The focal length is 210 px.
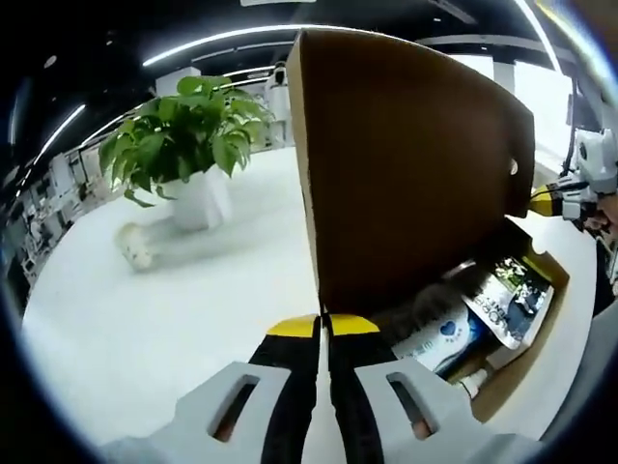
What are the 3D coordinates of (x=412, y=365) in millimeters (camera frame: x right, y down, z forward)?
(34, 51, 55)

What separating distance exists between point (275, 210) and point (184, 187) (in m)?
0.20

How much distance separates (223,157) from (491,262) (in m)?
0.39

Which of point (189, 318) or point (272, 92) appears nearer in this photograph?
point (189, 318)

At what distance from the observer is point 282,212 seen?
42.9 cm

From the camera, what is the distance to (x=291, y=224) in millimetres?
390

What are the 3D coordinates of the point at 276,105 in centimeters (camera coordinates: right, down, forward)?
(-49.5, -143.0, 215.6)

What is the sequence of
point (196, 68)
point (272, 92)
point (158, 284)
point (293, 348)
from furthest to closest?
point (196, 68)
point (272, 92)
point (158, 284)
point (293, 348)

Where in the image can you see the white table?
[145,329]

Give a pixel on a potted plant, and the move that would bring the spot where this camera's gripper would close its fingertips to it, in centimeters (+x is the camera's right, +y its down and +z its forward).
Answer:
(183, 135), offset (-21.8, -19.6, 13.9)

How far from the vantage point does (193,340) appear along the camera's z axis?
7.64 inches

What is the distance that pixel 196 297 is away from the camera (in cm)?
25.3

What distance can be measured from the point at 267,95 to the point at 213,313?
2.61 m

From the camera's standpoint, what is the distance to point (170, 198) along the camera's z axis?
29.5 cm

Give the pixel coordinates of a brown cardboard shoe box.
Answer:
[543,319]

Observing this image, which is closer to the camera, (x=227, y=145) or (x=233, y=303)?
(x=233, y=303)

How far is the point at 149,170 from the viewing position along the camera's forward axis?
258 mm

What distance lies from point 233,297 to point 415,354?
0.23 metres

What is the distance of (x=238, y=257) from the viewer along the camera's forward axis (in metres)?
0.32

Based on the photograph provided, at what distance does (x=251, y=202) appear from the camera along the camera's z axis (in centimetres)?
47.7
